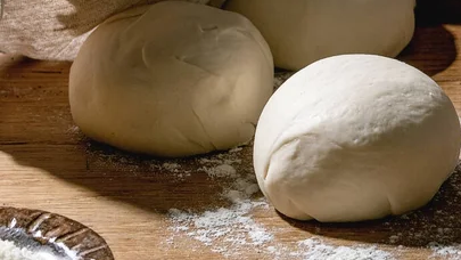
Q: What gripper opening do I need for the white dough ball near 354,140?
[A] 5.6 cm
[B] 11.0 cm
[C] 2.9 cm
[D] 21.4 cm
A: B
